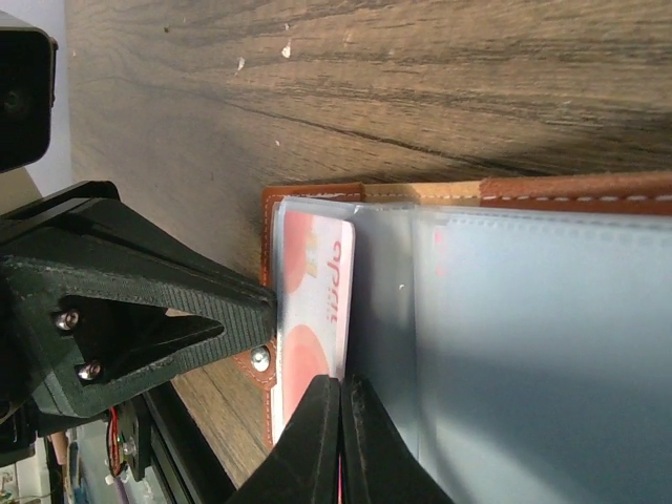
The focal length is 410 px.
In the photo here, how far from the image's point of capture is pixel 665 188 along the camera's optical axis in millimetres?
62

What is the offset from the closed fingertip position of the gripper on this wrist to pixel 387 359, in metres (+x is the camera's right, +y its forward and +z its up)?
(0.011, 0.003, 0.009)

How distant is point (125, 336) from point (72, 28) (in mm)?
442

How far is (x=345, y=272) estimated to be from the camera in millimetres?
95

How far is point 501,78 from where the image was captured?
0.08 metres

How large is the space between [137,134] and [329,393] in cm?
26.5

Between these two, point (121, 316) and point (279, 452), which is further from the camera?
point (121, 316)

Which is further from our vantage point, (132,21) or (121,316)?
(132,21)

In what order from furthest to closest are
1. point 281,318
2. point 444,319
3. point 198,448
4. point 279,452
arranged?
point 198,448 > point 281,318 > point 444,319 > point 279,452

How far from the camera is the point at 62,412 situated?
0.14 metres

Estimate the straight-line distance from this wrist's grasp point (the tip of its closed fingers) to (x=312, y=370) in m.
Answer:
0.02

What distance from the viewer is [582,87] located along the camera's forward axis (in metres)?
0.07

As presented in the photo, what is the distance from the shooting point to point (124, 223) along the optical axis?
14.1 centimetres

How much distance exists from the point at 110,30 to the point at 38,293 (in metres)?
0.28

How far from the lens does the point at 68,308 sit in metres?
0.13

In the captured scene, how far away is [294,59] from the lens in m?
0.14

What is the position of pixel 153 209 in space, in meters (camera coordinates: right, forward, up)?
(-0.118, 0.267, 0.028)

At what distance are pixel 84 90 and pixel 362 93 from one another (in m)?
0.42

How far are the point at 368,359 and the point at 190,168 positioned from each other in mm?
156

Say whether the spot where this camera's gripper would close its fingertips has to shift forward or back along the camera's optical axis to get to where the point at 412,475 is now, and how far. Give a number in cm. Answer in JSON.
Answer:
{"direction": "back", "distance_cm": 4.0}

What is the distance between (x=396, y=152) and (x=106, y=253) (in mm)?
93

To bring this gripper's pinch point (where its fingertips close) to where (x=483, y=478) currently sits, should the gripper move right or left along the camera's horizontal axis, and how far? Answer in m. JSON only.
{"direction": "right", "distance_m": 0.029}

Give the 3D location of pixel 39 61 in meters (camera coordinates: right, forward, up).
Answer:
(-0.089, 0.123, 0.058)

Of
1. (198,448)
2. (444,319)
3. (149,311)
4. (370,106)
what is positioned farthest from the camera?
(198,448)

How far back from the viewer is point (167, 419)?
29.0 centimetres

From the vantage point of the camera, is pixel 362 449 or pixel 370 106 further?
pixel 370 106

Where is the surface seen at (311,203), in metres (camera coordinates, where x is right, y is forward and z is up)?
(-0.007, 0.120, 0.014)
